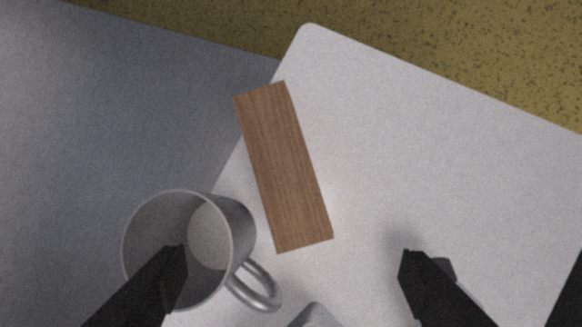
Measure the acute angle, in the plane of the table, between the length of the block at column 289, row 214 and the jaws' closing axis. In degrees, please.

72 degrees

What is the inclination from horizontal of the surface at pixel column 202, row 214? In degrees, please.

0 degrees

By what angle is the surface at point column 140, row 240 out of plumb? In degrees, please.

3 degrees

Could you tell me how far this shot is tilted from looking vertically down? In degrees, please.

10 degrees

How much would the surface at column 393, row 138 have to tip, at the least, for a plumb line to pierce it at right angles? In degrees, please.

0 degrees

